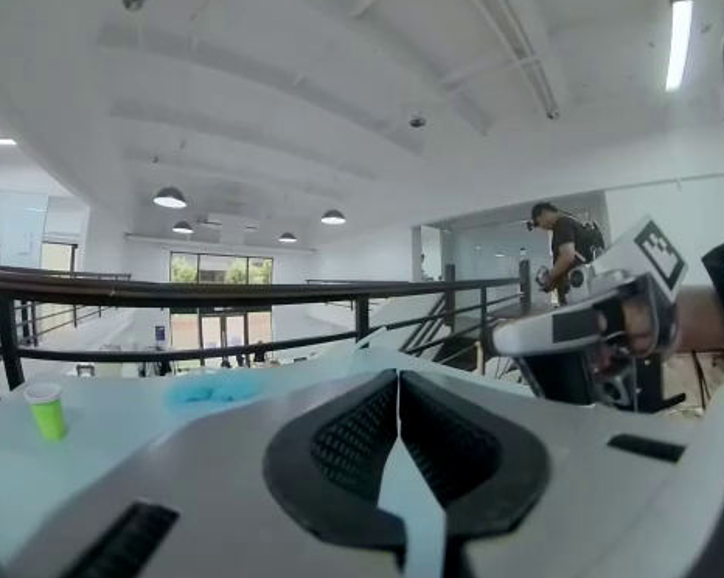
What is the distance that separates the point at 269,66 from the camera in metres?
2.359

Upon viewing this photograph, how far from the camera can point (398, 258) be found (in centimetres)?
558.3

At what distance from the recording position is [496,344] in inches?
5.95

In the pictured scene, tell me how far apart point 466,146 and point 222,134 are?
4676mm

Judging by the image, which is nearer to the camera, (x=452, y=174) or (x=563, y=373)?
(x=563, y=373)

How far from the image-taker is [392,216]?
554.6cm

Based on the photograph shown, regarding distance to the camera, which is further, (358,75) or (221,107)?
(221,107)

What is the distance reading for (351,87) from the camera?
2.809 meters

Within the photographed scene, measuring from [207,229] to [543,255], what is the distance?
8741 mm

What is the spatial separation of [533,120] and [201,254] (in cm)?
846.7

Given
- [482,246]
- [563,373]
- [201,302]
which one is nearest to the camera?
[563,373]

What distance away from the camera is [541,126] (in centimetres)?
254.8

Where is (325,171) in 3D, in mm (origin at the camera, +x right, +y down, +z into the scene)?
(-972, -2883, 5412)

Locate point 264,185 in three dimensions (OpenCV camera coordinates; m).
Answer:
(-2.490, -2.503, 5.411)

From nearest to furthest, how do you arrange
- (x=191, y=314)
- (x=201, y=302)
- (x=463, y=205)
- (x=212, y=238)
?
(x=201, y=302) < (x=463, y=205) < (x=212, y=238) < (x=191, y=314)

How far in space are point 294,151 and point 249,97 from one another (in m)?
1.554

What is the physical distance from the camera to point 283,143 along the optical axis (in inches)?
166.75

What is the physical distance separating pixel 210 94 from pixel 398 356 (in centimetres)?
454.0

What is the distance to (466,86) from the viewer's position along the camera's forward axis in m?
2.225

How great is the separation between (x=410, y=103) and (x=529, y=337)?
168.15 inches

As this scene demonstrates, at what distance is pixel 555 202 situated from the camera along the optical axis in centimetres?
287.1

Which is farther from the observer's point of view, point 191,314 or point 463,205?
point 191,314

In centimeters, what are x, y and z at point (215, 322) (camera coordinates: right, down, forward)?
(-534.3, 131.0, 814.4)
